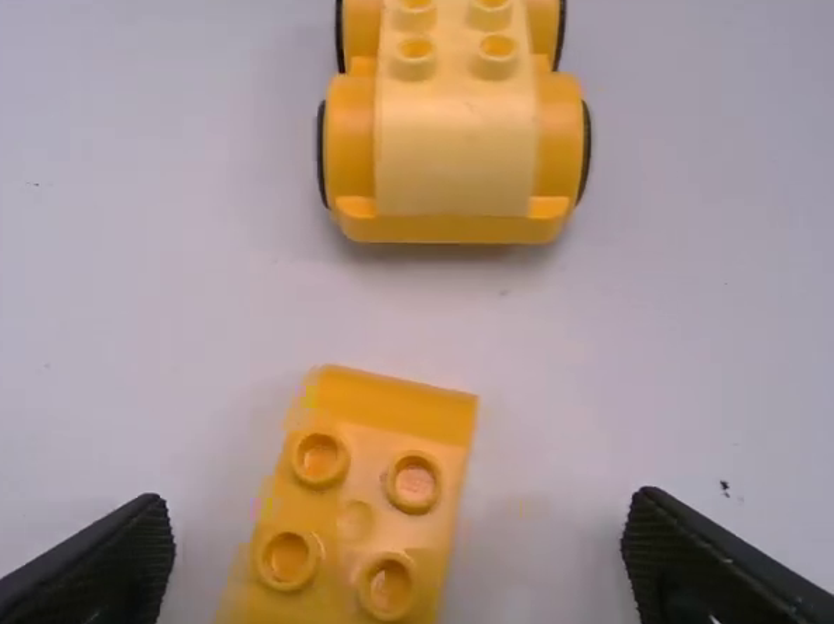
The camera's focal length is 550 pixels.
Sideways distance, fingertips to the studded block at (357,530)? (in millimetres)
left 7
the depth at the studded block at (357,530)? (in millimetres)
85
